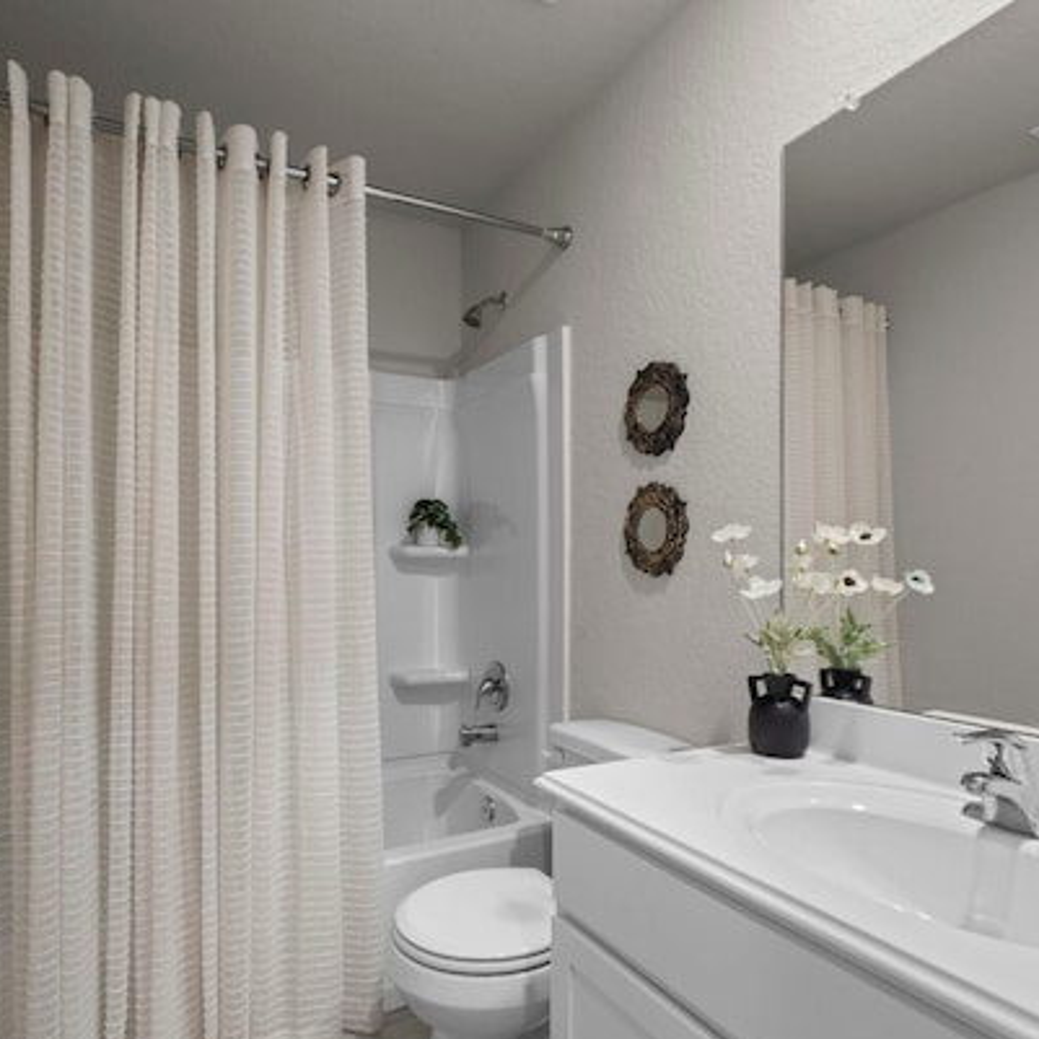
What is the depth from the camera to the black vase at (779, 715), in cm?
121.2
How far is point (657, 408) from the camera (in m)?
1.726
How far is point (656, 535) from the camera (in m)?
1.731
